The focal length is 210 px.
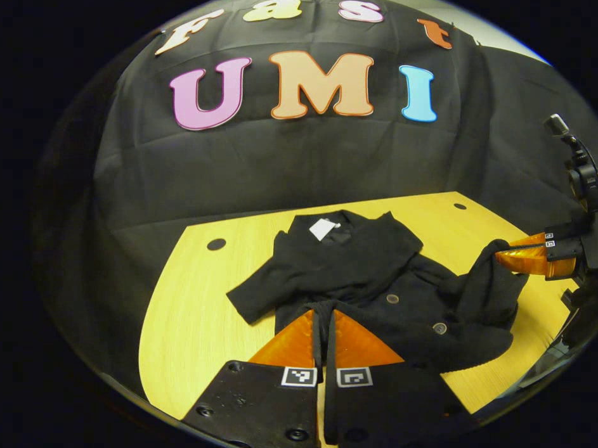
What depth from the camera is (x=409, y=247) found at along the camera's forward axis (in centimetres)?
32.4

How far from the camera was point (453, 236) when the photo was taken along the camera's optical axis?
375 mm

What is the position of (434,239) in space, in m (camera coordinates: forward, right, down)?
(0.382, 0.305, 0.039)

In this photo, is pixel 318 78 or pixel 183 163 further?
pixel 183 163

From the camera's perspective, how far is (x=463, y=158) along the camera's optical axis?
60.7cm

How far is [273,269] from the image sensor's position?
31.4cm

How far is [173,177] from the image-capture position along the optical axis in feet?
1.873

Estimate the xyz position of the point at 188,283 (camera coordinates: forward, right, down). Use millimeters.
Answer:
(326, -214, 124)

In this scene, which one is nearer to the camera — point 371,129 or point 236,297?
point 236,297

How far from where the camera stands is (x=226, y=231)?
488mm

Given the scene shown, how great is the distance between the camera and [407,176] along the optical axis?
648mm

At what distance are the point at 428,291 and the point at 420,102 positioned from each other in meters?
0.705

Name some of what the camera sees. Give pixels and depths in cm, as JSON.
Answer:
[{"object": "black garment", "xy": [365, 275], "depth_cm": 27.9}, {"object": "table", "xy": [194, 327], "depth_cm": 23.9}]

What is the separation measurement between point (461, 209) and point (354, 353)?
0.670m

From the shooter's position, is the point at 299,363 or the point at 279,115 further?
the point at 279,115

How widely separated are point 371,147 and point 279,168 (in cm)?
31.1

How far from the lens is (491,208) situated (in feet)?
2.087

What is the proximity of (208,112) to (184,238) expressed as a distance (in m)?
0.437
